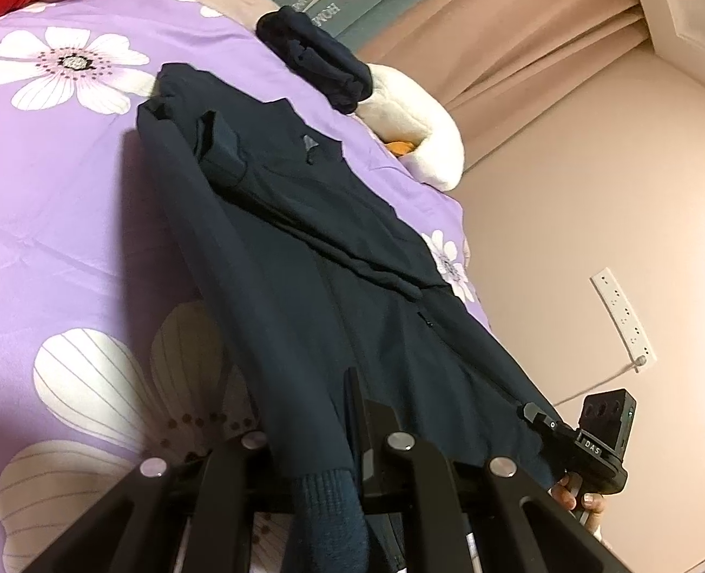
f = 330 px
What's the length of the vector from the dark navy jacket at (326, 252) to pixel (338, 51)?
0.540 m
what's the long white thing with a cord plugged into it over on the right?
a power strip
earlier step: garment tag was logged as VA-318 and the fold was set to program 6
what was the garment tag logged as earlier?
VA-318
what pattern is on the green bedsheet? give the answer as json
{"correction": "the bedsheet is purple, not green", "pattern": "large white flowers"}
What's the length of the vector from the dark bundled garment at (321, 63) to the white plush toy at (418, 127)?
0.361 m
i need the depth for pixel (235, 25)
0.496 m
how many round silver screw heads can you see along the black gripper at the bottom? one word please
four
